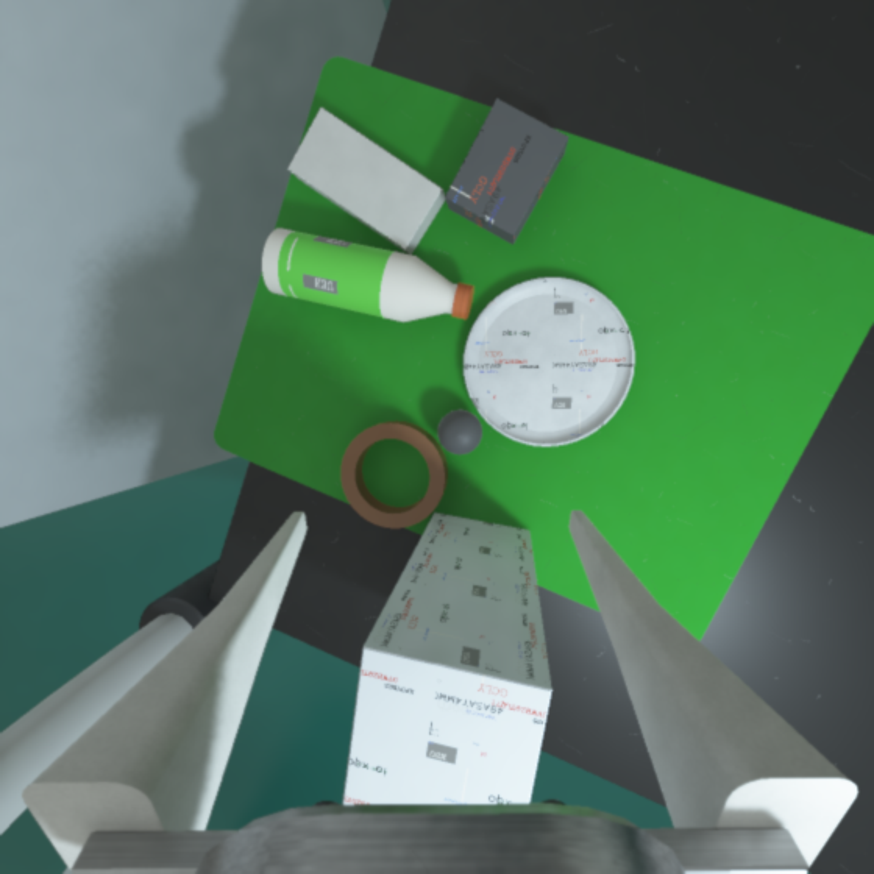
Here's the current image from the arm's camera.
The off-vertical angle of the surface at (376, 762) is 90 degrees.
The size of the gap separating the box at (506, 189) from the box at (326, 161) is 0.8 centimeters.
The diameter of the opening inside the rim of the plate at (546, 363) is 15.2 centimeters.
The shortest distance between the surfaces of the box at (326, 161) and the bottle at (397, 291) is 0.6 centimeters.
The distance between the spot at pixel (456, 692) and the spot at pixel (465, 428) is 23.4 centimeters.
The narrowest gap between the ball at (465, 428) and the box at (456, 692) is 6.9 centimeters.
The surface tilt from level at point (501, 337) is 0 degrees.
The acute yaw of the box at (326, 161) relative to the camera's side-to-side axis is 34 degrees.
